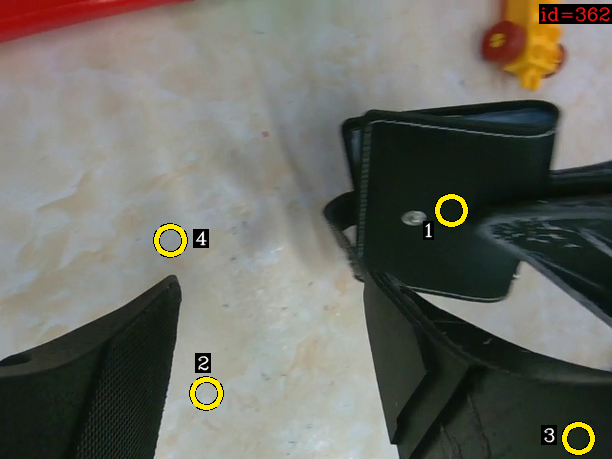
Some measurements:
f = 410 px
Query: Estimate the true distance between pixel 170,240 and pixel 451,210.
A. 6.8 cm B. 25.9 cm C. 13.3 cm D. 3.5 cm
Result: C
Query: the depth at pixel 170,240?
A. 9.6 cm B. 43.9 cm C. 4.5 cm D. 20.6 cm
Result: D
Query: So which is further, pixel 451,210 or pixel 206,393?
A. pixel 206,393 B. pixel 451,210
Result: A
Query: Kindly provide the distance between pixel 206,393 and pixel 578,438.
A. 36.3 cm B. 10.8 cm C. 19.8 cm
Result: C
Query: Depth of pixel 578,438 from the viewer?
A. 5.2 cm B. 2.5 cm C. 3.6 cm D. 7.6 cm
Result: A
